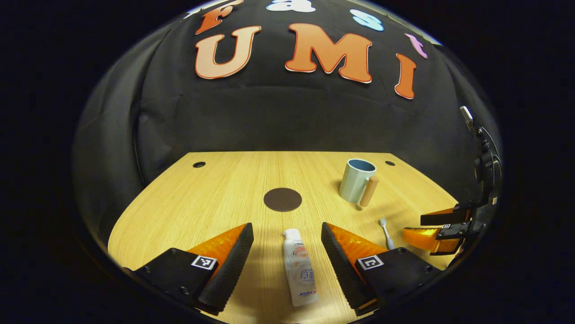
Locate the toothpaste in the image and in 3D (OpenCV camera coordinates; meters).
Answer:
(299,267), at (0.016, 0.163, 0.153)

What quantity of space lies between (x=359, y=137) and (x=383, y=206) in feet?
1.496

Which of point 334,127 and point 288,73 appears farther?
point 334,127

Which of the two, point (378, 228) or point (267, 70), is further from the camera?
point (267, 70)

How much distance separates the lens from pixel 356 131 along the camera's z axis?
0.637 m

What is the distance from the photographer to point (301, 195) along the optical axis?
37.6 centimetres

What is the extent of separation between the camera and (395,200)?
33.7cm

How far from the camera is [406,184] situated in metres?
0.418

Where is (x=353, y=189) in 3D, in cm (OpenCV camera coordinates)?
(16.8, 7.0, 33.5)

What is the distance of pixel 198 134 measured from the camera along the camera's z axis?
0.583 meters

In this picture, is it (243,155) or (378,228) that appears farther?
(243,155)

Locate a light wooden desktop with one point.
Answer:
(215, 198)

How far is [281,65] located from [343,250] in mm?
631

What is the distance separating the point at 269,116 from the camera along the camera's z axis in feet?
1.885

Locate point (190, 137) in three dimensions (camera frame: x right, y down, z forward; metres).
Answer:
(-0.483, -0.158, 0.585)

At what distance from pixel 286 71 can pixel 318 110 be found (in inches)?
9.15

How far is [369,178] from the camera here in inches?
11.16

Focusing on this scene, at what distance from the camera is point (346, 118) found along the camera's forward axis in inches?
23.35

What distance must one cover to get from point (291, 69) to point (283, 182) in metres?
0.490
